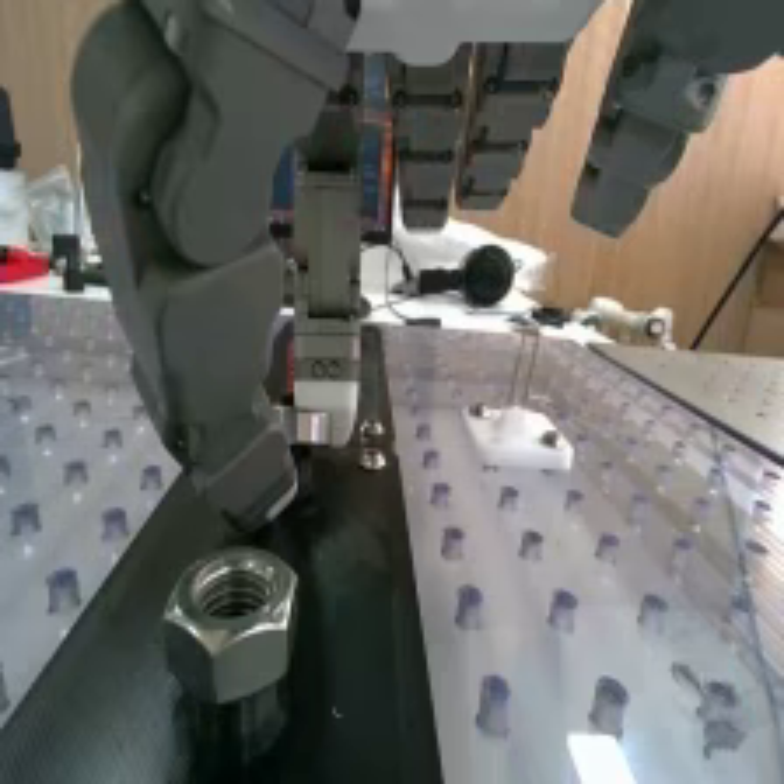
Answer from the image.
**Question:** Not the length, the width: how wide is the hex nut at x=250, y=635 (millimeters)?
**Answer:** 18 millimeters

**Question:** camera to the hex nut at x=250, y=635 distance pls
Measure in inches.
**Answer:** 2.7 inches

